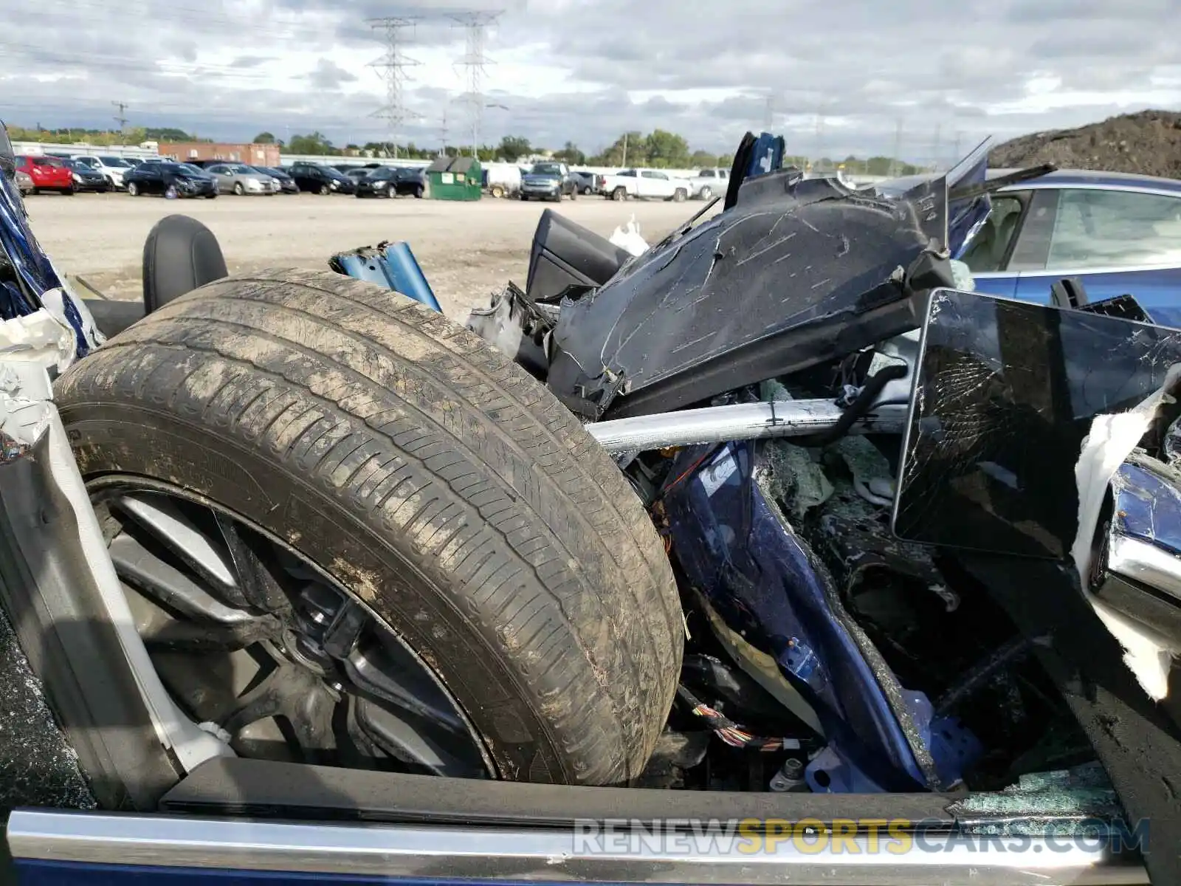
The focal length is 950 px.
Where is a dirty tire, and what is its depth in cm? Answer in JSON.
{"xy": [411, 498], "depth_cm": 91.2}
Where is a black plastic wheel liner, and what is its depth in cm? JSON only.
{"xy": [750, 294], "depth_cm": 114.5}
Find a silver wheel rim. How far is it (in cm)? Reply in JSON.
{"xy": [273, 643], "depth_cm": 99.2}
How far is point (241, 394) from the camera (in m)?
0.93
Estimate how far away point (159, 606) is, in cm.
100.7
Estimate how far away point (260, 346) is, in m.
0.95
